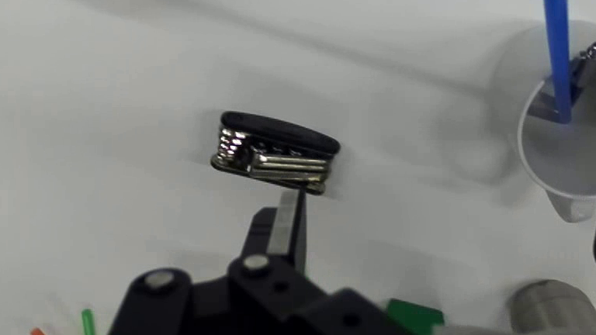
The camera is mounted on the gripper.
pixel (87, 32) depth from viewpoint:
0.373 m
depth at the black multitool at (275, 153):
0.383 m
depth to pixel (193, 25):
0.363 m
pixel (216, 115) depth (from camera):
0.395 m
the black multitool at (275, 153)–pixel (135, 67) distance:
0.116 m
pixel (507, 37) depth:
0.346 m
